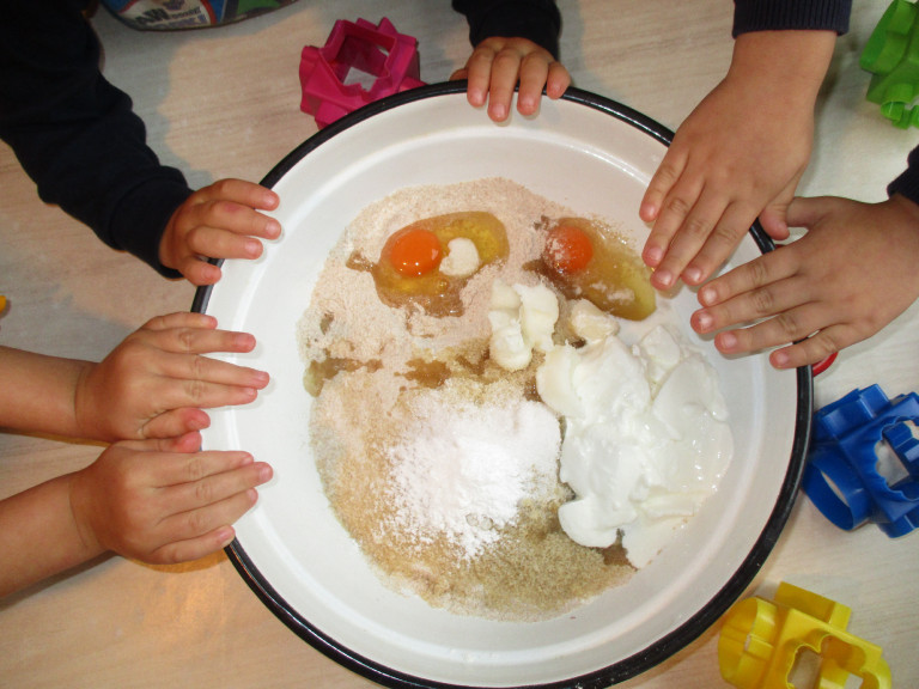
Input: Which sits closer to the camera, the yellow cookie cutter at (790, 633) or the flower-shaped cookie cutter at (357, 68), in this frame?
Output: The yellow cookie cutter.
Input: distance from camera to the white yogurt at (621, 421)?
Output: 507 mm.
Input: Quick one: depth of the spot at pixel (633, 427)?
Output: 507 mm.
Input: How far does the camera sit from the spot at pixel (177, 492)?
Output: 478 mm.
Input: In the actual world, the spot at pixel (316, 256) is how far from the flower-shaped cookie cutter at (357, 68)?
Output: 153 mm.
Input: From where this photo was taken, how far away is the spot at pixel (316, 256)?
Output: 537 mm.
